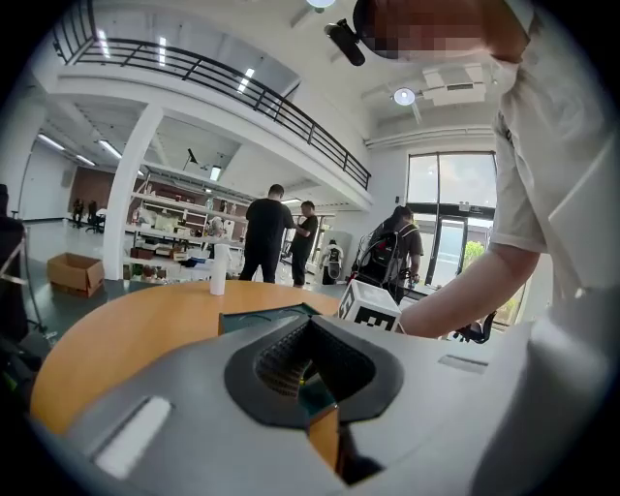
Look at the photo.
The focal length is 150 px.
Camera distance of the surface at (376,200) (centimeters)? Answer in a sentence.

In camera coordinates, the surface at (376,200) has a depth of 418.3 cm.

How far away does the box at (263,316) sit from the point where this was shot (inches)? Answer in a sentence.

Relative to the camera, the box at (263,316) sits at a depth of 12.4 in.

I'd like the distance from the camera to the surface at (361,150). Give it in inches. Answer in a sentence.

From the lens, the surface at (361,150) is about 160.5 in away.

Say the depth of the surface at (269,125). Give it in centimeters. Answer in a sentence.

The camera is separated from the surface at (269,125) by 184.7 cm.

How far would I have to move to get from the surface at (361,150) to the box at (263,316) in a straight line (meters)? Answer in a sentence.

The segment joining the surface at (361,150) and the box at (263,316) has a length of 5.274 m.

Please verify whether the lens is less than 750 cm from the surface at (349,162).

yep

